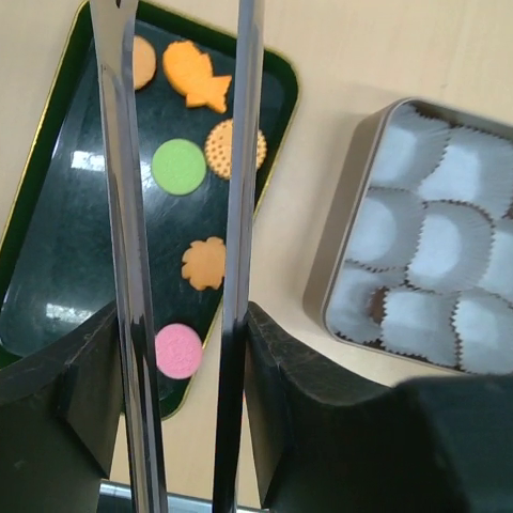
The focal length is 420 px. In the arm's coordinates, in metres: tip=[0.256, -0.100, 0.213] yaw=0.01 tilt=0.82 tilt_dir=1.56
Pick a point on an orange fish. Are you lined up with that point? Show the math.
Orange fish: at (196, 75)
Where the gripper would land if it went straight down: (189, 266)
Error right in the image ≈ 0.007 m
Error up in the image ≈ 0.146 m
Image right, in the arm's axes = (cos(yaw), sin(yaw)) = (cos(0.01), sin(0.01)) = (1.000, 0.010)
Image up, in the arm's axes = (-sin(yaw), cos(yaw)) = (-0.010, 1.000)
Move = error right × image right + error up × image up = 0.007 × (1.000, 0.010) + 0.146 × (-0.010, 1.000) = (0.006, 0.146) m
Goal = tip + move = (0.256, -0.100) + (0.006, 0.146) = (0.262, 0.046) m
Distance to move = √(0.006² + 0.146²) = 0.146 m
Lined up (within 0.02 m)? 0.146 ≥ 0.02, so no
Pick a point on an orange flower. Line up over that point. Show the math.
Orange flower: at (204, 263)
Where the gripper would land if it went straight down: (189, 266)
Error right in the image ≈ 0.013 m
Error up in the image ≈ 0.003 m
Image right, in the arm's axes = (cos(yaw), sin(yaw)) = (cos(0.01), sin(0.01)) = (1.000, 0.010)
Image up, in the arm's axes = (-sin(yaw), cos(yaw)) = (-0.010, 1.000)
Move = error right × image right + error up × image up = 0.013 × (1.000, 0.010) + 0.003 × (-0.010, 1.000) = (0.013, 0.003) m
Goal = tip + move = (0.256, -0.100) + (0.013, 0.003) = (0.269, -0.097) m
Distance to move = √(0.013² + 0.003²) = 0.013 m
Already lined up (within 0.02 m)? 0.013 < 0.02, so yes
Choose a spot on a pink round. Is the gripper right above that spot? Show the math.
Pink round: at (179, 353)
Where the gripper would land if it went straight down: (189, 266)
Error right in the image ≈ -0.009 m
Error up in the image ≈ -0.071 m
Image right, in the arm's axes = (cos(yaw), sin(yaw)) = (cos(0.01), sin(0.01)) = (1.000, 0.010)
Image up, in the arm's axes = (-sin(yaw), cos(yaw)) = (-0.010, 1.000)
Move = error right × image right + error up × image up = -0.009 × (1.000, 0.010) + (-0.071) × (-0.010, 1.000) = (-0.008, -0.071) m
Goal = tip + move = (0.256, -0.100) + (-0.008, -0.071) = (0.248, -0.171) m
Distance to move = √((-0.008)² + (-0.071)²) = 0.071 m
Lined up (within 0.02 m)? 0.071 ≥ 0.02, so no
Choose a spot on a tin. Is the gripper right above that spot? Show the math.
Tin: at (342, 257)
Where the gripper would land if it went straight down: (189, 266)
Error right in the image ≈ 0.108 m
Error up in the image ≈ 0.009 m
Image right, in the arm's axes = (cos(yaw), sin(yaw)) = (cos(0.01), sin(0.01)) = (1.000, 0.010)
Image up, in the arm's axes = (-sin(yaw), cos(yaw)) = (-0.010, 1.000)
Move = error right × image right + error up × image up = 0.108 × (1.000, 0.010) + 0.009 × (-0.010, 1.000) = (0.108, 0.010) m
Goal = tip + move = (0.256, -0.100) + (0.108, 0.010) = (0.364, -0.090) m
Distance to move = √(0.108² + 0.010²) = 0.108 m
Lined up (within 0.02 m)? 0.108 ≥ 0.02, so no
